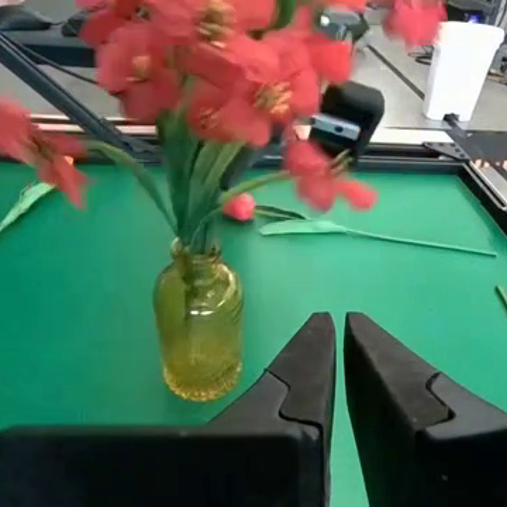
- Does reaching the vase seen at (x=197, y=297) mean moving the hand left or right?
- Looks like left.
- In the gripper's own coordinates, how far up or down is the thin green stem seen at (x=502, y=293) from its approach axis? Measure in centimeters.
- Move the gripper 15.4 centimeters down.
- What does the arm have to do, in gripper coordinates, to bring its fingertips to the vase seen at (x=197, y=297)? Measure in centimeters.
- You'd move 7.5 centimeters left, 7.3 centimeters down and 17.2 centimeters forward.
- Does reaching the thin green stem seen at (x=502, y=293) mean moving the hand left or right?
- Looks like right.
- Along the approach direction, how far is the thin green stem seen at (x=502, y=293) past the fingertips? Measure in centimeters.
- 35.2 centimeters.
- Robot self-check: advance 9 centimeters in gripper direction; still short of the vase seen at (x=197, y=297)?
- Yes
